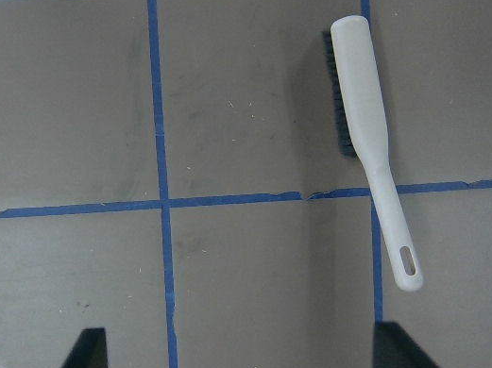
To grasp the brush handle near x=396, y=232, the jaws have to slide right.
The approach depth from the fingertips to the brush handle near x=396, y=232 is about 258 mm.
